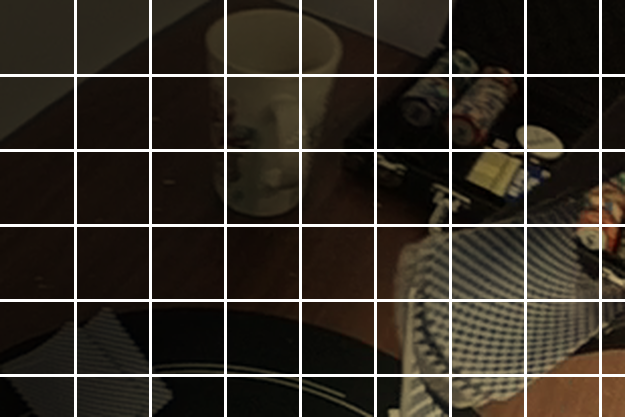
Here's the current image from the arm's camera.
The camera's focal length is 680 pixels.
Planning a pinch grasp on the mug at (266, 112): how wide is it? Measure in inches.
3.2 inches
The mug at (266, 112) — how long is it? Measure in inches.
6.2 inches
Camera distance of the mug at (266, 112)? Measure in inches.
17.2 inches
